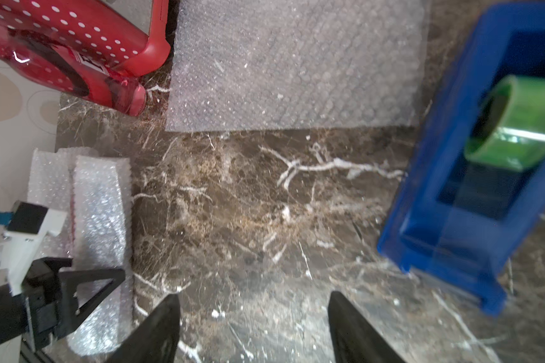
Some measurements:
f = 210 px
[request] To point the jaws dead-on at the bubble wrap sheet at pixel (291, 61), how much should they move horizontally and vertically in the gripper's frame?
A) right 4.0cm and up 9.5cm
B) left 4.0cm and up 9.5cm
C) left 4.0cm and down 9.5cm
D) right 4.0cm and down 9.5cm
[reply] A
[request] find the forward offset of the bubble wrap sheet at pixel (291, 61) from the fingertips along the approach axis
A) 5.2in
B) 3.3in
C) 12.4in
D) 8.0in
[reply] D
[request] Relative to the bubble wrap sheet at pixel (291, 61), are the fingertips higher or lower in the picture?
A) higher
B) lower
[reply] B
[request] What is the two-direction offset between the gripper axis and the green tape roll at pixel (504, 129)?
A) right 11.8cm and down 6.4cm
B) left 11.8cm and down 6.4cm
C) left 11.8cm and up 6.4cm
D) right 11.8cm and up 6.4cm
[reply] D
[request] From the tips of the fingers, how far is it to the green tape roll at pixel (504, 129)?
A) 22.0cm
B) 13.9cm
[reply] B
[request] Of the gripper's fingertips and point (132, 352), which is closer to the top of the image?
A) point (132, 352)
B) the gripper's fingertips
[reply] B
